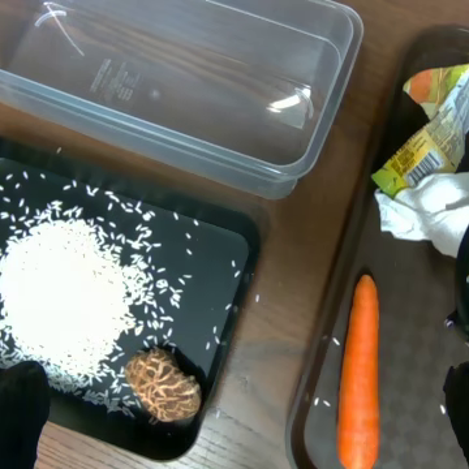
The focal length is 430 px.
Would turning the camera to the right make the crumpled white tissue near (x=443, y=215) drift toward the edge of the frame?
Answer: No
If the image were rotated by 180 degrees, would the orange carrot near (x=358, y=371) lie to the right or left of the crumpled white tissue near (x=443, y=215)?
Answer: Right
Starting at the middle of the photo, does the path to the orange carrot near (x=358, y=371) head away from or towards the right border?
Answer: Towards
